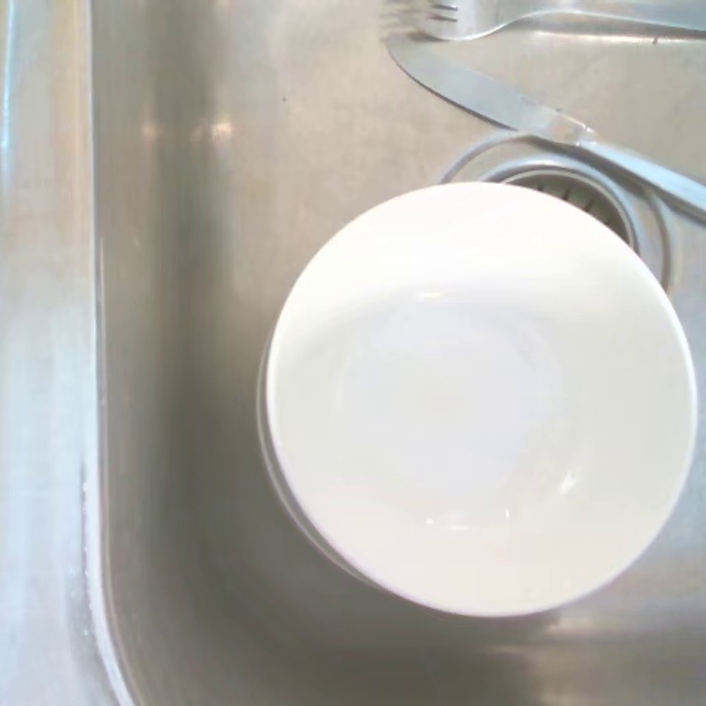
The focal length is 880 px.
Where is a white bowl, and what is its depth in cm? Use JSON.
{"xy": [478, 403], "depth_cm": 34.8}
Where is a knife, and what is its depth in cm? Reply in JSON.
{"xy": [459, 84], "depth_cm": 42.2}
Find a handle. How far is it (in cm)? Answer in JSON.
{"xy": [603, 150], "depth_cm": 41.9}
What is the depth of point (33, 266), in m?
0.226
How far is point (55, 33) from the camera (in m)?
0.230
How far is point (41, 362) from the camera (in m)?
0.224
